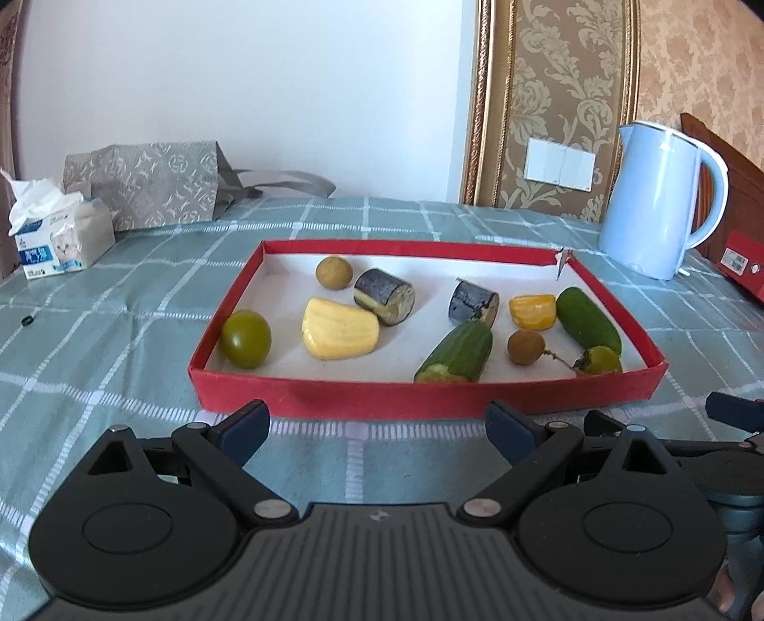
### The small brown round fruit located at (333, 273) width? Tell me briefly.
3.2 centimeters wide.

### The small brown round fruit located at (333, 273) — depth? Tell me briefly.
29.9 centimeters, roughly.

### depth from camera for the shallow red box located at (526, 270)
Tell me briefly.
35.2 centimeters or so.

